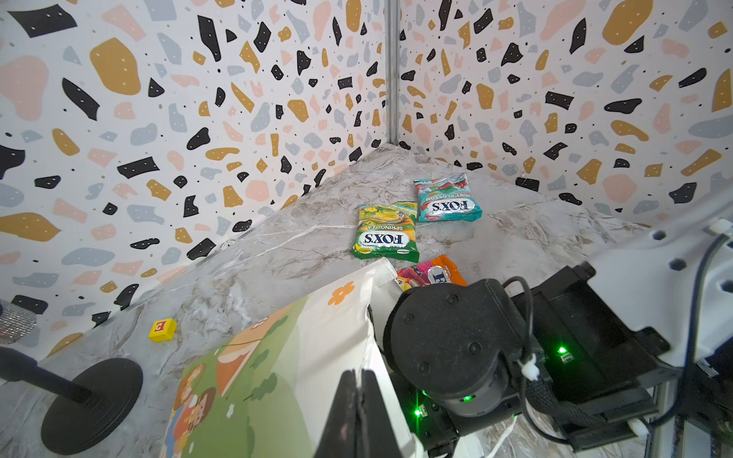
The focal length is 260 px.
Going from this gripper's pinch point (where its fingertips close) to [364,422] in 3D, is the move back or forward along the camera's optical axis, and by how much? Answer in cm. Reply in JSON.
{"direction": "back", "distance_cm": 2.4}

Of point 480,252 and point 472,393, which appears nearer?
point 472,393

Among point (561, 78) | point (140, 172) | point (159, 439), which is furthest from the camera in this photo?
point (561, 78)

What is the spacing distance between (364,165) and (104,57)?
555 millimetres

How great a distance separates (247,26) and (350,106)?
1.009ft

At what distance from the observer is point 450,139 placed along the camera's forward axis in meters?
0.769

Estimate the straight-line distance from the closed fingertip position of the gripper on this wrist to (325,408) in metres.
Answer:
0.049

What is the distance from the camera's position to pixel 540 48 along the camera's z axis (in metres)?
0.539

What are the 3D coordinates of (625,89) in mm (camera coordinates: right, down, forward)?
(501, -273, 486)

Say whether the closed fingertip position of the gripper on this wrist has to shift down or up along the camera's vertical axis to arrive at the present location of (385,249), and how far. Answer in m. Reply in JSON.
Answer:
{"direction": "up", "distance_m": 0.036}

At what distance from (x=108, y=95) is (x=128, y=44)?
7.4 centimetres

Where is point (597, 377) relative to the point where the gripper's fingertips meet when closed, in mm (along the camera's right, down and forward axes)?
(136, 21, 52)

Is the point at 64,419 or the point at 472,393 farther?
the point at 64,419

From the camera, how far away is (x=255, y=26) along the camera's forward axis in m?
0.481

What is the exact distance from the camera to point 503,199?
60.8cm

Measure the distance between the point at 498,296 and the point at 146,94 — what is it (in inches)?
21.95

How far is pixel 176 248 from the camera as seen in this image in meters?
0.537

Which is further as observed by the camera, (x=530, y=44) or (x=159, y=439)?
(x=530, y=44)

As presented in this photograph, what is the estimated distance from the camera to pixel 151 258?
50.8cm

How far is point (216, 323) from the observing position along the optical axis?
446mm

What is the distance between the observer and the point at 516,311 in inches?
5.10

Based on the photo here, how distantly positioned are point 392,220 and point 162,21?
0.485 meters

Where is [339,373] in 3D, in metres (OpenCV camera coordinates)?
(-0.012, 0.064, 0.133)

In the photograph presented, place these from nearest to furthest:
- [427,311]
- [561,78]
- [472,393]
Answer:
1. [472,393]
2. [427,311]
3. [561,78]

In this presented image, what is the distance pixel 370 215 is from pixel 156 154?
40.6 centimetres

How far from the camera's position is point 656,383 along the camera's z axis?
0.134 meters

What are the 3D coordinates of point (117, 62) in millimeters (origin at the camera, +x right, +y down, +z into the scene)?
(-356, -246, 373)
